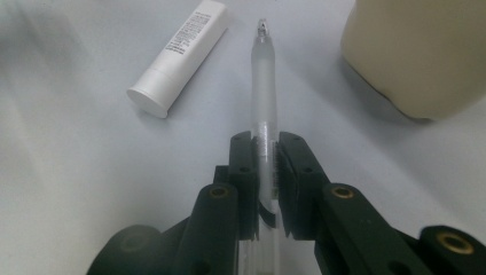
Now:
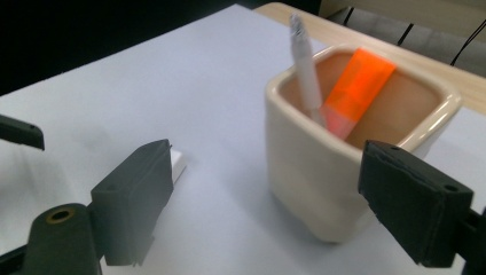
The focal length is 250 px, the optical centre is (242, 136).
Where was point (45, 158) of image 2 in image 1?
[45, 10]
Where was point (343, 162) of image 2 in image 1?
moved
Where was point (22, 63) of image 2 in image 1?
out of view
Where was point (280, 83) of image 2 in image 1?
out of view
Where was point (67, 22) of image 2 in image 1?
out of view
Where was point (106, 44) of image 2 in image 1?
out of view
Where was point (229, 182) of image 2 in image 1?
[286, 49]
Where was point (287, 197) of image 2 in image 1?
[375, 60]
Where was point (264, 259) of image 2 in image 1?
[332, 136]
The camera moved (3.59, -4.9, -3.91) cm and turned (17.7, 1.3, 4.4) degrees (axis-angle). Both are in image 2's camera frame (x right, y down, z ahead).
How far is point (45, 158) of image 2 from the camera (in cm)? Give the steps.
Same point in image 1: (45, 10)
Lens distortion: small
Without the rotation = (45, 10) rotated by (-17.7, -1.3, -4.4) degrees = (48, 109)
Shift in y = 109 - 158 = -49 px
Pixels from centre = 109 - 136 = -27 px
Depth = (focal length * move down - pixels from centre * move ahead) / shift = (250 * (-4.9) - (-27) * (-3.91)) / (-49) = (-1225 - 105.57) / (-49) = -1330.57 / (-49) = 27.2 cm
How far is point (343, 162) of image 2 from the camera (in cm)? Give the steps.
Same point in image 1: it moved, so can't triangulate
Depth by eye ~ 10.9 cm
